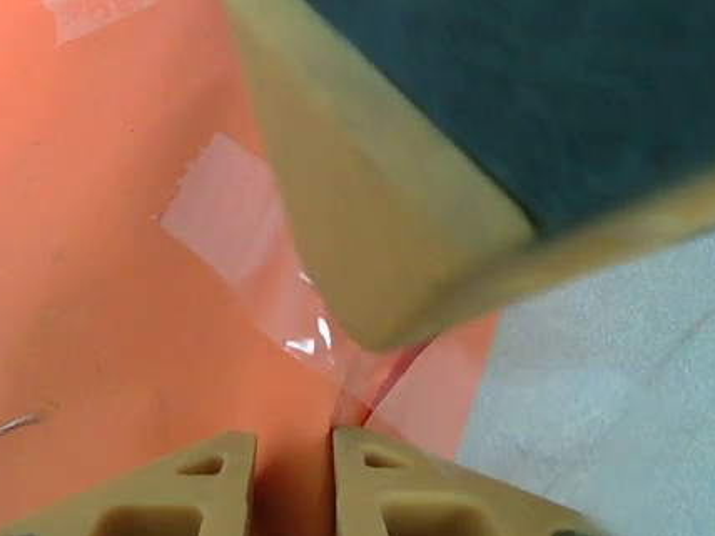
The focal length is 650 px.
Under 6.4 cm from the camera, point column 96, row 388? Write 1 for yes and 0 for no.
0

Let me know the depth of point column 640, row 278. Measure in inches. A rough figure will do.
Approximately 6 in.

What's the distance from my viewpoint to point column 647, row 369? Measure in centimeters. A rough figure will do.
Its depth is about 15 cm.

